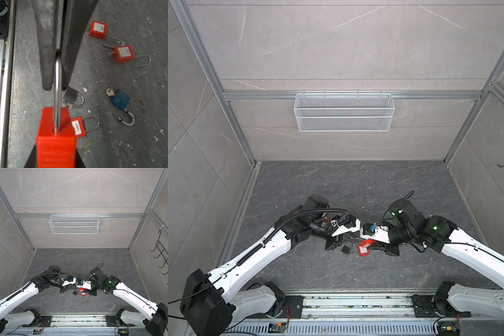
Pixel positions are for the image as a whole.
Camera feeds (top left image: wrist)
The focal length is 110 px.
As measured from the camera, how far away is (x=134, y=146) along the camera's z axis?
1.021 ft

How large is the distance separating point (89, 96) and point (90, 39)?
16.7cm

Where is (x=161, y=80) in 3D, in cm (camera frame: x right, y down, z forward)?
(20.7, -1.0, 38.4)

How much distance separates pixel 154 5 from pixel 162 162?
45.5 cm

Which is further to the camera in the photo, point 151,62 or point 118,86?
point 151,62

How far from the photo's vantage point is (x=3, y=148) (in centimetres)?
22.4

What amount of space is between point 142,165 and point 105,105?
0.471ft

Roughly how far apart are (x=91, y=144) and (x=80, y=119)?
6.3cm

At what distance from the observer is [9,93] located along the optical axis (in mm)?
255

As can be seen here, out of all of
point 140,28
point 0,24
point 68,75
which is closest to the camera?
point 68,75

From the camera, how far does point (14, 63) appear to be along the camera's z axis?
10.88 inches

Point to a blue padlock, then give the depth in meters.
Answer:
(119, 99), 0.317 meters

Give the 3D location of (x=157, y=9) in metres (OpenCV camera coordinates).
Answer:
(0.242, -0.243, 0.464)

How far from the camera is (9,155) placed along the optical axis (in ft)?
0.737

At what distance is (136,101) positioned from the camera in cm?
34.5

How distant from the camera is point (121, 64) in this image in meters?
0.365

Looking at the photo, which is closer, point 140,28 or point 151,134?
point 151,134

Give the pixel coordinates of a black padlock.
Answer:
(70, 94)

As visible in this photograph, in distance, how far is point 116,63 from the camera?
1.185 feet
